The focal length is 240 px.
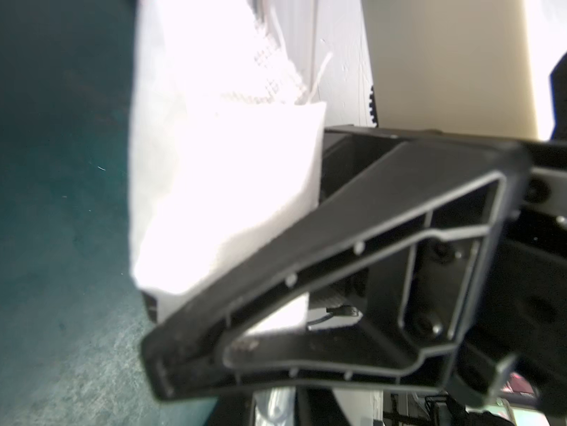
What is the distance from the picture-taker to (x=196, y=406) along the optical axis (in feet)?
0.889

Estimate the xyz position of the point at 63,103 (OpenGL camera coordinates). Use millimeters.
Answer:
(-215, 99, -219)

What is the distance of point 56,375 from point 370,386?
242mm

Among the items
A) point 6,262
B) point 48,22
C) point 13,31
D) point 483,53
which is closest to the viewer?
point 483,53

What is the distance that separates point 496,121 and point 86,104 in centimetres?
32.4

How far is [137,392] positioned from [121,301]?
81 mm

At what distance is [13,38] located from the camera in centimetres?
19.6

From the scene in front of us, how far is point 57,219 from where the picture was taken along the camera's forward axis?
200mm

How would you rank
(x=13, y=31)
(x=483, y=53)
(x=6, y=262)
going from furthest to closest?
(x=13, y=31), (x=6, y=262), (x=483, y=53)

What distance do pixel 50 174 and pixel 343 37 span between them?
54.1cm

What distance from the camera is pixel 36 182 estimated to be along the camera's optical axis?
0.192 meters

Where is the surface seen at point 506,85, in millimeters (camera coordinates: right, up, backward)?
(56, 30, -62)

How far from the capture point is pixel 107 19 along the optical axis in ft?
0.892

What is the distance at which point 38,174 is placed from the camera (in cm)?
19.4

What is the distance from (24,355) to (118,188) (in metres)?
0.145

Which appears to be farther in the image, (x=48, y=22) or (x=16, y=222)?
(x=48, y=22)

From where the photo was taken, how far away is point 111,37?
0.272 metres

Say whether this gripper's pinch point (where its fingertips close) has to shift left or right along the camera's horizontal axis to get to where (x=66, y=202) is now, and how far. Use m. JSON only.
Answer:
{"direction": "left", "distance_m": 0.193}

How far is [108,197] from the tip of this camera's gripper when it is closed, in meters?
0.233

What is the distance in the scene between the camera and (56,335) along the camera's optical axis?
0.186 m

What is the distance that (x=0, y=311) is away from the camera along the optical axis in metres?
0.164

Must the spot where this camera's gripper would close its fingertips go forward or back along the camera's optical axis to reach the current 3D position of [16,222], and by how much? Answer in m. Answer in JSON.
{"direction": "forward", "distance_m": 0.082}

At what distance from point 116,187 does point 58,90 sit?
0.098 meters

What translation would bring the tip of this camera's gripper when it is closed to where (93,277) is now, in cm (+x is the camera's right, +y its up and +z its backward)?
(-17.1, -0.8, -11.7)

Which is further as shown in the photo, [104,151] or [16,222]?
[104,151]

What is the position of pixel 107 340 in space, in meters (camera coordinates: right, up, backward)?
(-0.161, -0.109, -0.214)

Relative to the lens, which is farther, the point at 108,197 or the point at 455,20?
the point at 108,197
